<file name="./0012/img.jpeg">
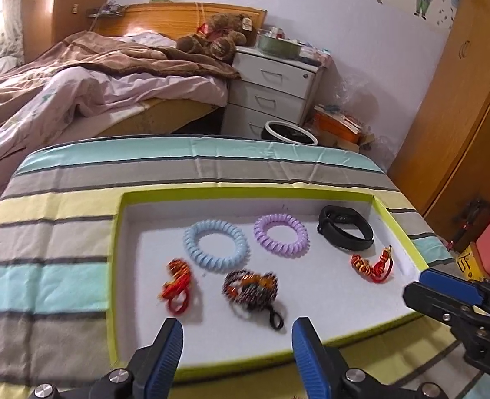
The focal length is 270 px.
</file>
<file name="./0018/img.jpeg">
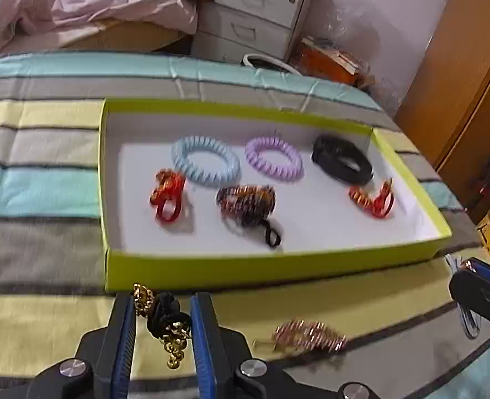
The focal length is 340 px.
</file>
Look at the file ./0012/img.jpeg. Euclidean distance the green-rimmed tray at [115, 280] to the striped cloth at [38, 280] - 7.8 cm.
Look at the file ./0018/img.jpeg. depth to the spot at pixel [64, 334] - 13.7 cm.
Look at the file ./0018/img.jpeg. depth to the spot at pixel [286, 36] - 119.9 cm.
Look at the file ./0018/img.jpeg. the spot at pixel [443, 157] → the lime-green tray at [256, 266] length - 100.5 cm.
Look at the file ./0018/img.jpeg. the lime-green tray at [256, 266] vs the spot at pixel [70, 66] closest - The lime-green tray at [256, 266].
